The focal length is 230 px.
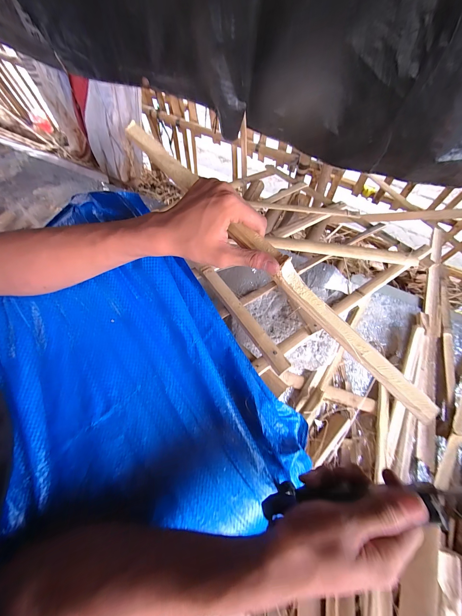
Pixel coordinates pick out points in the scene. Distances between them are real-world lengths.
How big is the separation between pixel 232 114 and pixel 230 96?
0.05m

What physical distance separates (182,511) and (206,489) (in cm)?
3.6

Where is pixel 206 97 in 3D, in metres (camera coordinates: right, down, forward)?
(-0.083, -0.709, 0.786)

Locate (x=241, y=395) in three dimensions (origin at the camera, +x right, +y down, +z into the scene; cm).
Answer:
(1.5, 12.0, 32.0)

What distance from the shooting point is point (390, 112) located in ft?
1.81

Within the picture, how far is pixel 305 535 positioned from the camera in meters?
0.19

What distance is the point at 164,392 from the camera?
30.0cm

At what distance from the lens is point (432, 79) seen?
475 millimetres

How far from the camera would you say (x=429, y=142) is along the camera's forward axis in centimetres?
58.9

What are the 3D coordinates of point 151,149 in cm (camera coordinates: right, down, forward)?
(-11.2, -22.2, 32.7)

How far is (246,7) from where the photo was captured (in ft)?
1.72

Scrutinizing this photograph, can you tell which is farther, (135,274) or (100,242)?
(135,274)

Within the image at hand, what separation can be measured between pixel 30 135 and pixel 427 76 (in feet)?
6.44

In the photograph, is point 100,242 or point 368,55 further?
point 368,55

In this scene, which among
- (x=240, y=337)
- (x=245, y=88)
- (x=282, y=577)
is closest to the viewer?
(x=282, y=577)

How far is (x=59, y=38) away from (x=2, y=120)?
3.852 ft

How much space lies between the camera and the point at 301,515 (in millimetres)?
198

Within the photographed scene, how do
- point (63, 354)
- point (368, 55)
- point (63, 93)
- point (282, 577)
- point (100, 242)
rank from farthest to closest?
1. point (63, 93)
2. point (368, 55)
3. point (63, 354)
4. point (100, 242)
5. point (282, 577)

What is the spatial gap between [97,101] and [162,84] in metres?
0.32

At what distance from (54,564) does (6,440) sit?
14.1cm

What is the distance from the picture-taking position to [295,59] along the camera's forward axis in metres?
0.60

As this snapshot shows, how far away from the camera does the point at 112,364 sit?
12.10 inches

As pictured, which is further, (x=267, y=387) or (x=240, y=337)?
(x=240, y=337)
